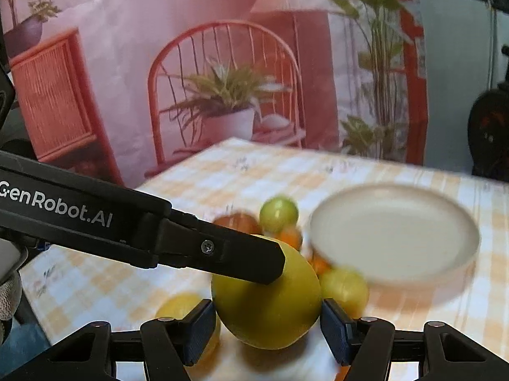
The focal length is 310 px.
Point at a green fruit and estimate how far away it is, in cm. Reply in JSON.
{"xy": [278, 213], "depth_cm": 35.2}
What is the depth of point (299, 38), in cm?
70.8
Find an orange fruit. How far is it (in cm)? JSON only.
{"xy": [290, 231], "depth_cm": 33.5}
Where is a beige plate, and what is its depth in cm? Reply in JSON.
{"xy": [402, 235], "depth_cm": 33.0}
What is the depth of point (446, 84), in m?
1.173
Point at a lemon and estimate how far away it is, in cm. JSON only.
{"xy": [269, 317], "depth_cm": 12.6}
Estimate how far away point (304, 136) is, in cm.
87.0
